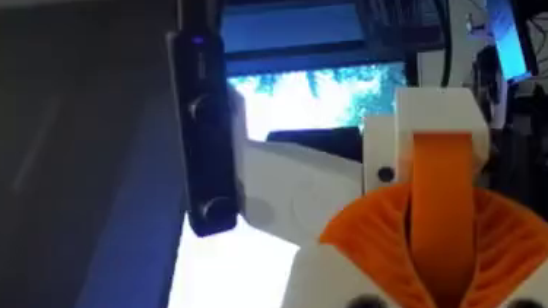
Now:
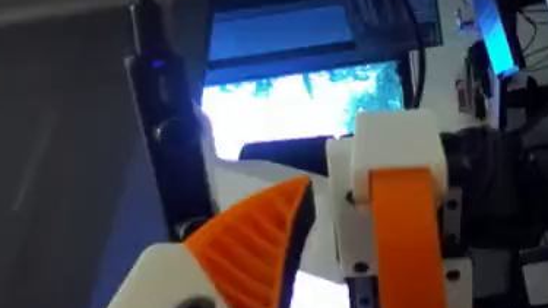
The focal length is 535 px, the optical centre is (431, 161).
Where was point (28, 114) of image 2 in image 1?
[34, 97]
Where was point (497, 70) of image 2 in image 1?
[508, 76]
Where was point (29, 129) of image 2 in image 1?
[34, 112]
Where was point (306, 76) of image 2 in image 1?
[310, 74]
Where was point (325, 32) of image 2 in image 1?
[333, 31]
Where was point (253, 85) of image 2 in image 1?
[258, 80]
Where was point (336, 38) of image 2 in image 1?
[346, 37]
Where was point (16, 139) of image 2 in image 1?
[21, 122]
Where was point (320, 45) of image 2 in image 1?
[330, 43]
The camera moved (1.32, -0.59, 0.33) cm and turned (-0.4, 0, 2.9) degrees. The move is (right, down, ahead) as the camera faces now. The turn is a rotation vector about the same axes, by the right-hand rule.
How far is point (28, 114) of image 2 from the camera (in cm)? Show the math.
Same point in image 1: (34, 97)
Lens distortion: small
Corrected for the turn = (34, 97) rotated by (0.4, 0, -2.9) degrees = (31, 113)
Parallax in x = 31 - 28 = 3 px, too small to triangulate
Estimated depth ~ 274.7 cm
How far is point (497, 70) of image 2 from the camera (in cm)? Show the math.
Same point in image 1: (508, 76)
Lens distortion: small
Corrected for the turn = (508, 76) rotated by (0.4, 0, -2.9) degrees = (504, 68)
Parallax in x = 504 - 497 = 7 px, too small to triangulate
Estimated depth ~ 101.1 cm
